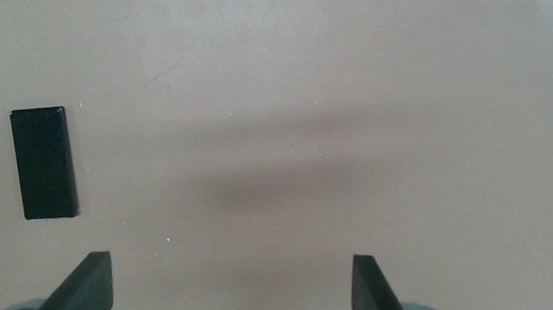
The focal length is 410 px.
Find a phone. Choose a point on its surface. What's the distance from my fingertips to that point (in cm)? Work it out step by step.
Where the fingertips would meet: at (236, 264), depth ≈ 16.4 cm
Phone: at (43, 162), depth ≈ 56.8 cm
Forward = object depth - fingertip depth = 56.8 - 16.4 = 40.4 cm
Right of the fingertips ≈ -29.6 cm
Down from the fingertips ≈ 0.7 cm
Distance = √(forward² + right² + down²) = √(40.4² + (-29.6)² + 0.7²) = 50.1 cm
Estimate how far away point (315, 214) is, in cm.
58.9
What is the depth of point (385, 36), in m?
0.560
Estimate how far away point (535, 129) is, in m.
0.580
